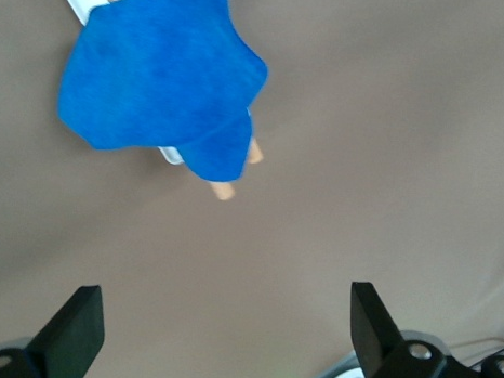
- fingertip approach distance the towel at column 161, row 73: 14.1 cm
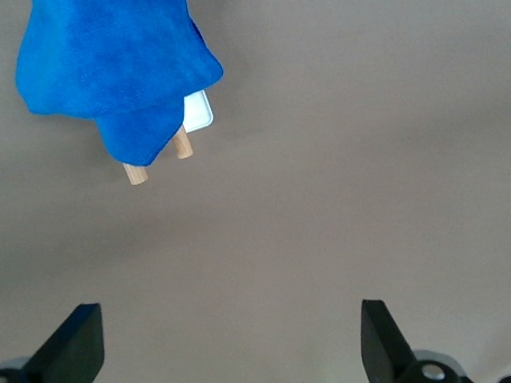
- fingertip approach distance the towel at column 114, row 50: 17.8 cm
